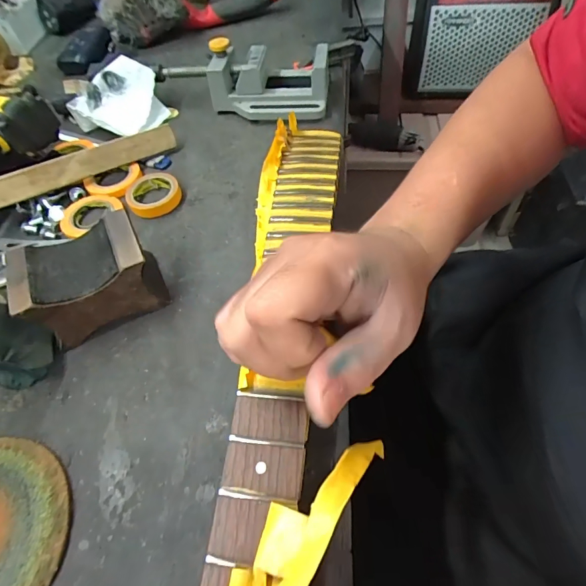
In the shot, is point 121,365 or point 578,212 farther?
point 578,212

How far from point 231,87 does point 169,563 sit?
472 millimetres

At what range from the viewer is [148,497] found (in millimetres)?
243

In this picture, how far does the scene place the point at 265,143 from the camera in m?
0.433

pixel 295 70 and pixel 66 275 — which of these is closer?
pixel 66 275

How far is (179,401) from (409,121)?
1.037 meters

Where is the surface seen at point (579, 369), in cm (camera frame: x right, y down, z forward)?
(20.3, 5.4, 27.8)

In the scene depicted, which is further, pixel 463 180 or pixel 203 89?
pixel 203 89

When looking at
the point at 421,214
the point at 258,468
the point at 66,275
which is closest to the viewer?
the point at 258,468

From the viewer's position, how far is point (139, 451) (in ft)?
0.851

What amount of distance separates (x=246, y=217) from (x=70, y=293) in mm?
164

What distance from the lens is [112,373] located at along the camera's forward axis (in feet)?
0.967

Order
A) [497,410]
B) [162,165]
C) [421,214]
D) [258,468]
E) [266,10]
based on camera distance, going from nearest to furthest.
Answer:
[258,468], [421,214], [497,410], [162,165], [266,10]

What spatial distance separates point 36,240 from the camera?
376 mm

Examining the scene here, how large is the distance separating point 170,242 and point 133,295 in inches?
3.32

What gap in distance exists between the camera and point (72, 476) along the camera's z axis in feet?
0.836

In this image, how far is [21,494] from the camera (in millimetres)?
242

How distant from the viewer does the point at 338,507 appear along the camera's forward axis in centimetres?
19.0

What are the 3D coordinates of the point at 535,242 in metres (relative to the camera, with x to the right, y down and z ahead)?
(0.591, -0.123, 0.960)

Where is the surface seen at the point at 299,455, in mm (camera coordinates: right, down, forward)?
(4, 92, 223)

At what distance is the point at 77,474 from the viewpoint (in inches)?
10.03

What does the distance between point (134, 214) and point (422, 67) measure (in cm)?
93.3

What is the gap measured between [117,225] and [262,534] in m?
0.233
